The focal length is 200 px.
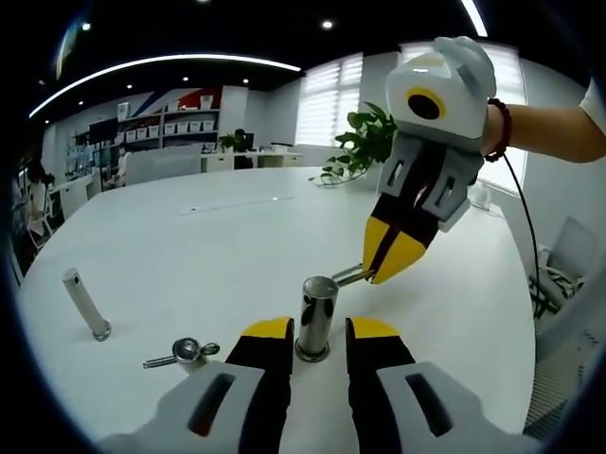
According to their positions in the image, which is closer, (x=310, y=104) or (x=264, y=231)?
(x=264, y=231)

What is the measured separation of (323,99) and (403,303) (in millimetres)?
3906

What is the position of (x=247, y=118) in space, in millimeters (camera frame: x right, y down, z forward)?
(-1813, -2945, 4447)

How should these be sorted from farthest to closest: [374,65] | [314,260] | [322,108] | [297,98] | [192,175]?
1. [297,98]
2. [322,108]
3. [374,65]
4. [192,175]
5. [314,260]

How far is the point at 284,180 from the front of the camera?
0.75 metres

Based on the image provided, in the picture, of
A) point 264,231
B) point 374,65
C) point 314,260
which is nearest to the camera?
point 314,260

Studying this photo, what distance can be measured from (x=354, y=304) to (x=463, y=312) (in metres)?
0.13

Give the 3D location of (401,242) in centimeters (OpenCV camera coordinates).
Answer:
(6.1, 0.8, 13.5)

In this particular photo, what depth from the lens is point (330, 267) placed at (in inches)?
9.41

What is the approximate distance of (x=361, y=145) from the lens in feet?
2.21

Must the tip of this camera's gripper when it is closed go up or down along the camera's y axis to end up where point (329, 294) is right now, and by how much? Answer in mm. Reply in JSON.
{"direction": "up", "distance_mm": 25}

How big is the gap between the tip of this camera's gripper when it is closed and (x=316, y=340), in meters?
0.01

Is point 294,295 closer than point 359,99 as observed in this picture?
Yes

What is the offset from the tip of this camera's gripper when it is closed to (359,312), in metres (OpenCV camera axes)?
(0.036, 0.018, 0.057)

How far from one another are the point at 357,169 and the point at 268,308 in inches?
26.18

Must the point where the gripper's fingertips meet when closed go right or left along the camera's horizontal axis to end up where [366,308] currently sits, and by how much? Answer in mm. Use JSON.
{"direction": "right", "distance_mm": 45}

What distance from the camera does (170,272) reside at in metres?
0.18

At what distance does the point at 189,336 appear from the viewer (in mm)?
120

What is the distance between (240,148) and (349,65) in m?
2.38

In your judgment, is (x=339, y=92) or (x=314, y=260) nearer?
(x=314, y=260)

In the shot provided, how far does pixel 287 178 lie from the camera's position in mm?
791

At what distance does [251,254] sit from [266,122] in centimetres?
555.0

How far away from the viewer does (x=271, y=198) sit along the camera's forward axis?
19.46 inches

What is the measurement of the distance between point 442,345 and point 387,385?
0.13 meters

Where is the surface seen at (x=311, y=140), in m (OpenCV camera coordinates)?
(-0.110, -1.769, 3.646)

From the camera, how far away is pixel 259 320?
0.499 feet

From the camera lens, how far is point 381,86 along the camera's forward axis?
216.0cm
